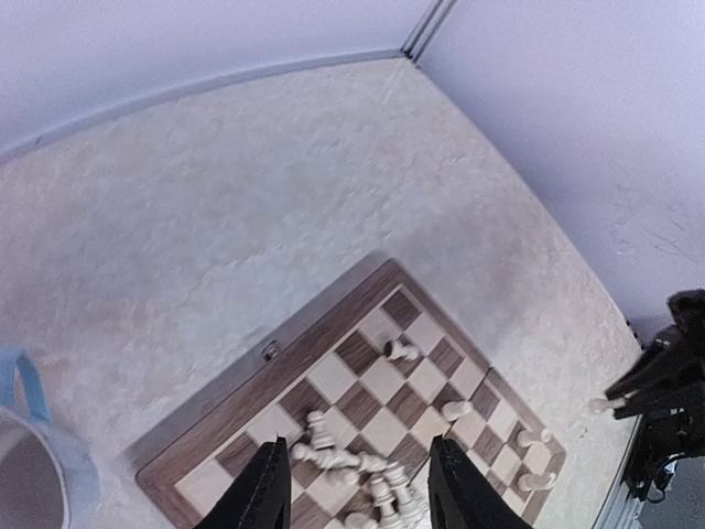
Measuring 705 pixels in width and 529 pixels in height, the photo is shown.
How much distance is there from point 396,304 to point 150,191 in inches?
9.83

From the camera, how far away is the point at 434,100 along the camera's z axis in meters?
0.588

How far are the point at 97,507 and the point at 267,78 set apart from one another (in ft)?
1.612

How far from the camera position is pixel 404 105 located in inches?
21.46

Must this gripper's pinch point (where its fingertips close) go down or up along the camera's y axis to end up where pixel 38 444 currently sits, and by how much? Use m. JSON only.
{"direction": "down", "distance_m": 0.032}

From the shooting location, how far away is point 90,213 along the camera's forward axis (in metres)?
0.290

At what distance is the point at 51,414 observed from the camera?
210 mm

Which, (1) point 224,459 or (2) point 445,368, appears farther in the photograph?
(2) point 445,368

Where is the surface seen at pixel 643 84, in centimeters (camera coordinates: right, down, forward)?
(43.5, -27.1, 42.6)

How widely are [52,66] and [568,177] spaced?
0.746m

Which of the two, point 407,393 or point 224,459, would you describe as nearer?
point 224,459

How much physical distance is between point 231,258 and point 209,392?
11.8cm

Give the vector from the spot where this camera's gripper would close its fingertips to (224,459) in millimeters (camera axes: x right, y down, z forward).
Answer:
(-89, 80, 136)

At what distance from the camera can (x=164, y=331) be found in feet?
0.908

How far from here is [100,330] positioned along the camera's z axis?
255 millimetres

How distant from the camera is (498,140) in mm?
662

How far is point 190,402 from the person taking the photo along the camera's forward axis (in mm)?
260

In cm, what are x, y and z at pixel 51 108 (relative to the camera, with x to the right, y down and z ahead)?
(-32.1, -16.6, 30.2)

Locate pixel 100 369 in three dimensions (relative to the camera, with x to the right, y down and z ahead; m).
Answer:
(-0.190, 0.078, 0.242)

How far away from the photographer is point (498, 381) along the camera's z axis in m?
0.347

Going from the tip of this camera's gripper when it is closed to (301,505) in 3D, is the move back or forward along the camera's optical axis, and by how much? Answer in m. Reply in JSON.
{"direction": "forward", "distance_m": 0.140}

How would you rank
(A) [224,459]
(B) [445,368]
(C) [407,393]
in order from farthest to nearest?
(B) [445,368] → (C) [407,393] → (A) [224,459]

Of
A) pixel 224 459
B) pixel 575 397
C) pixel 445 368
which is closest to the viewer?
pixel 224 459

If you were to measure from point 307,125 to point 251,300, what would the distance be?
0.768ft

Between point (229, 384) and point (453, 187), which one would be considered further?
point (453, 187)

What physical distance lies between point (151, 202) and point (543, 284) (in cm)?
47.8

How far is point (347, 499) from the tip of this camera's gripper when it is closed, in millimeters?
194
